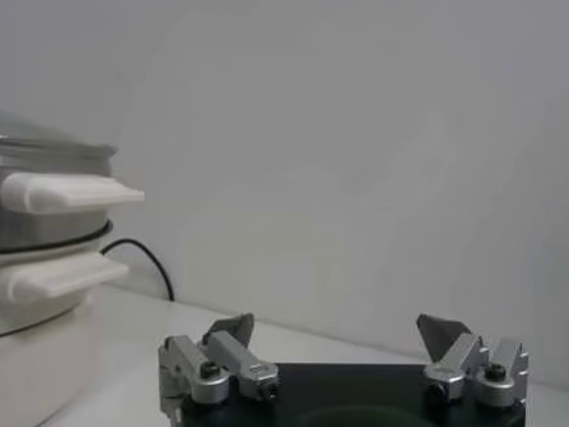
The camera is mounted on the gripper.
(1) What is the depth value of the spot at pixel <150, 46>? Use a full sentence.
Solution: The depth at the spot at pixel <150, 46> is 0.644 m.
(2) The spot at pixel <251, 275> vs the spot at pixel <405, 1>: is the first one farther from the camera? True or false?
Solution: True
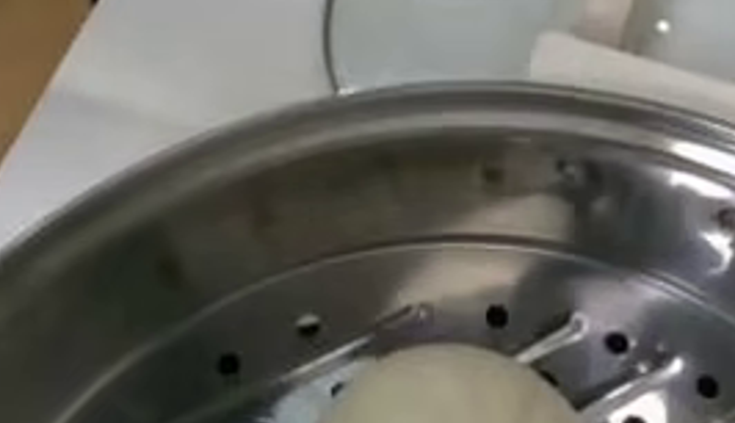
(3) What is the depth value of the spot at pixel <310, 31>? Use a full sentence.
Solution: The depth at the spot at pixel <310, 31> is 0.482 m.
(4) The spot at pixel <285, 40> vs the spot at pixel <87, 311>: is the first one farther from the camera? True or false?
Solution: True
